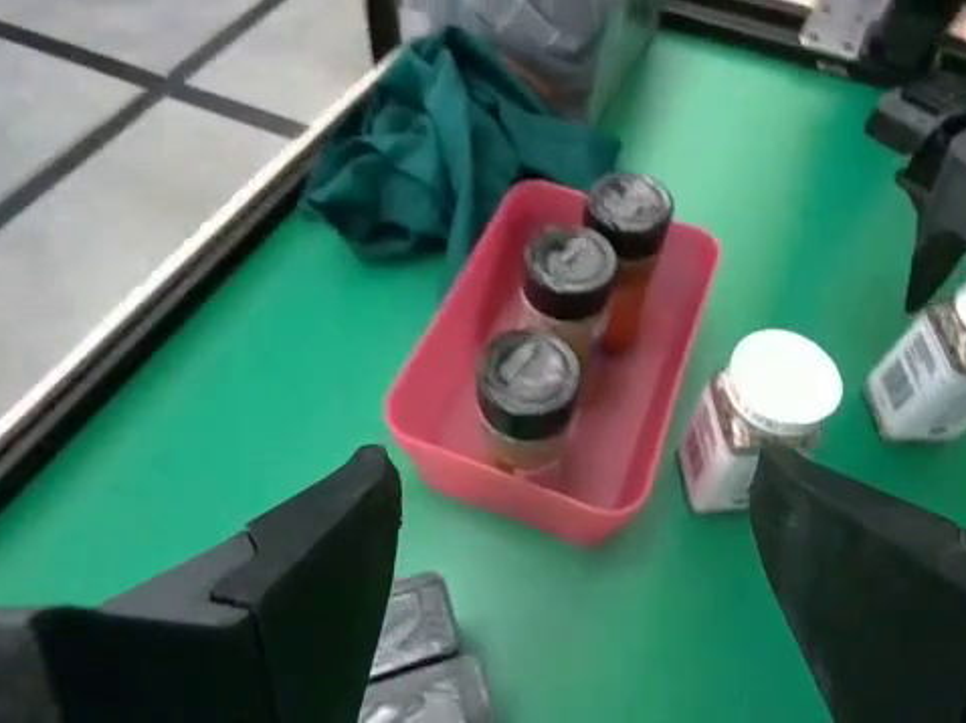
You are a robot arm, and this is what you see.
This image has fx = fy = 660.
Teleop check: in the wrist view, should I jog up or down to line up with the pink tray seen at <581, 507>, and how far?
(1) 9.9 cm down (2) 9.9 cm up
1
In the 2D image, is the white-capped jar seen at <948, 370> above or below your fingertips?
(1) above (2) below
1
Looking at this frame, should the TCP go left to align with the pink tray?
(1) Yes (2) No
2
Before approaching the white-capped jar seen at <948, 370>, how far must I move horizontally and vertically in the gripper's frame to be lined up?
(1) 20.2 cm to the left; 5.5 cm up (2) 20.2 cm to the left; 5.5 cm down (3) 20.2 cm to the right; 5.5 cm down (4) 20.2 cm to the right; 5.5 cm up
3
